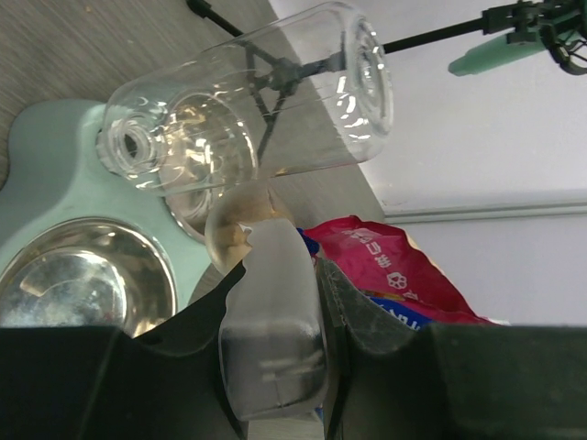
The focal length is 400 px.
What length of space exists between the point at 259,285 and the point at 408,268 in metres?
0.37

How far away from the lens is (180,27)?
1.267 ft

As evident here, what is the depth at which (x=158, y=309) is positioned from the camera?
28.1cm

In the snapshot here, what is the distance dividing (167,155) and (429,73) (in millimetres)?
552

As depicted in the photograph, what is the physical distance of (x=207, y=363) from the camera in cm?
6.5

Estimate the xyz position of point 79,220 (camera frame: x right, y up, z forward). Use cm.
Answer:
(-12.2, 0.0, 22.5)

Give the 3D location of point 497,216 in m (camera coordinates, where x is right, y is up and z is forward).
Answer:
(0.478, 0.007, 0.925)

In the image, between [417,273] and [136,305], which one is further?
[417,273]

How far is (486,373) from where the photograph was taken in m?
0.03

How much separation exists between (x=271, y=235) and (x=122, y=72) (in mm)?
252

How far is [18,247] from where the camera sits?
0.645 ft

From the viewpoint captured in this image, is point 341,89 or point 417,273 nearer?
point 341,89

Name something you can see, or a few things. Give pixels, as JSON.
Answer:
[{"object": "clear scoop", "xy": [271, 321]}, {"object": "clear bottle", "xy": [261, 102]}]

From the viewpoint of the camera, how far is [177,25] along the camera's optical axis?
15.07 inches

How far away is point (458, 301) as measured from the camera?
1.351 feet

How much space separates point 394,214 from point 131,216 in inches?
33.76

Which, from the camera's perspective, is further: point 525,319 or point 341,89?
point 525,319

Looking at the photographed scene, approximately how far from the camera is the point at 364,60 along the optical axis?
15.6cm
